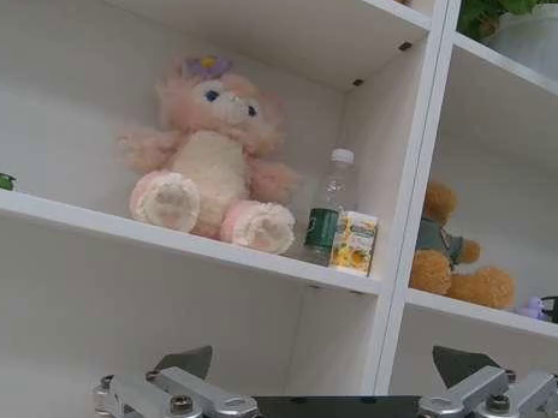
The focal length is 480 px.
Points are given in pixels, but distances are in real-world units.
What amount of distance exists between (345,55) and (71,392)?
628mm

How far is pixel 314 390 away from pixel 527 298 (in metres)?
0.55

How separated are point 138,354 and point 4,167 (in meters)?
0.32

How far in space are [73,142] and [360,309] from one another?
1.527 ft

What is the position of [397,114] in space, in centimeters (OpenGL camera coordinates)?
(15.9, 12.6, -64.0)

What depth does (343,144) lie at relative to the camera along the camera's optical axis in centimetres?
79.1

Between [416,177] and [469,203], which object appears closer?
[416,177]

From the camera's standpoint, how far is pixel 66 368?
2.168 ft

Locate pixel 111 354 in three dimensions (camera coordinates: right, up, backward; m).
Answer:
(-0.243, -0.212, -0.680)

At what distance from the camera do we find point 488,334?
2.920 ft

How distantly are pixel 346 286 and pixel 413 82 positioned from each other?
0.28m

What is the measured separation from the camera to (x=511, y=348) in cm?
90.6

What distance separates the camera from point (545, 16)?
2.362 ft

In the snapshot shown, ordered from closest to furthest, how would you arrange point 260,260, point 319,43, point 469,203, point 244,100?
point 260,260, point 244,100, point 319,43, point 469,203

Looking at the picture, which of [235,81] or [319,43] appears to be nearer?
[235,81]

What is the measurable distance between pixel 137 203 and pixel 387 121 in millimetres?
354

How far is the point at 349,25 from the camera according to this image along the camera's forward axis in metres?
0.65

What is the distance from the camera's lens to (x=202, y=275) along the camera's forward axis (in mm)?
732

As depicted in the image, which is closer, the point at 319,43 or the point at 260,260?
the point at 260,260

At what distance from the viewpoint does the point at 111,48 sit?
72.7 cm

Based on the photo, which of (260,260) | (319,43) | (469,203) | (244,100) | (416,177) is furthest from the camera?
(469,203)

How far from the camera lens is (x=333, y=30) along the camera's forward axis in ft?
2.18

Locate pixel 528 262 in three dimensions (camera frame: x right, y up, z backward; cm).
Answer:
(51.2, -11.0, -94.5)
